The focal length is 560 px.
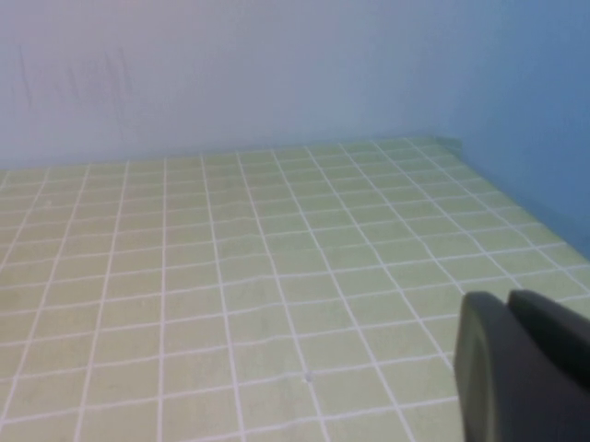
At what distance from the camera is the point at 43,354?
1.585 ft

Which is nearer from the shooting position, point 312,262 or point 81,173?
point 312,262

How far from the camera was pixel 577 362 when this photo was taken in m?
0.09

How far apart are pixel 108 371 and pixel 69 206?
330 mm

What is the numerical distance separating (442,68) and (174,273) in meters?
0.51

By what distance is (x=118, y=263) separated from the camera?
0.60m

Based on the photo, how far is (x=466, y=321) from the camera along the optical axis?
0.377ft

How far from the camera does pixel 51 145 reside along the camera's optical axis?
2.620 feet

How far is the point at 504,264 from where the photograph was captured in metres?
0.58

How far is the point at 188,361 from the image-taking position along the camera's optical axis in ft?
1.54

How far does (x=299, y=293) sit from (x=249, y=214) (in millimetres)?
183

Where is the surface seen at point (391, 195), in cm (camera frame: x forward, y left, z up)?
(73.5, -12.9, 4.9)

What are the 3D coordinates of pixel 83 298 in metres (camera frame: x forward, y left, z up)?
(0.552, 0.206, -0.065)

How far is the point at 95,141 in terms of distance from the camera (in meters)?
0.80

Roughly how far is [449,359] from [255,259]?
23.3 cm

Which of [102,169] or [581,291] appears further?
[102,169]

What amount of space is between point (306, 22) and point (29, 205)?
440mm

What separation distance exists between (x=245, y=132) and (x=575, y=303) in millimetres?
503

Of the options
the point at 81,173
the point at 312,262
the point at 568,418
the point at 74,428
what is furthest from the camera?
the point at 81,173

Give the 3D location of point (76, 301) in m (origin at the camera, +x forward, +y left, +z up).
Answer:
(0.548, 0.211, -0.067)

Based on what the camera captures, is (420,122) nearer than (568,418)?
No

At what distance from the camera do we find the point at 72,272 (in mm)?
593

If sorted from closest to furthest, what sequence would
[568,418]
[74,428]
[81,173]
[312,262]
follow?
[568,418] → [74,428] → [312,262] → [81,173]
